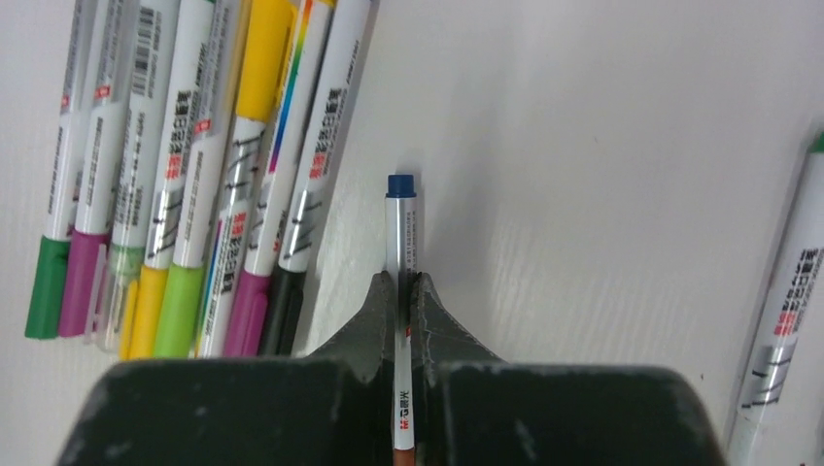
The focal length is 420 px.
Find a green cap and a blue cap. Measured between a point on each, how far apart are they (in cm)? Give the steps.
Green cap: at (181, 295), depth ~ 14.7 cm
Blue cap: at (398, 182), depth ~ 13.8 cm
Offset in the image plane ~ 8.6 cm
Depth offset = 14.7 - 13.8 = 0.9 cm
Straight-line distance = sqrt(offset in the image plane**2 + depth offset**2) = sqrt(8.6**2 + 0.9**2) = 8.6 cm
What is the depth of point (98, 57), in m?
0.14
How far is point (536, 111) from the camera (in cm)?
14.2
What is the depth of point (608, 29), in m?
0.14
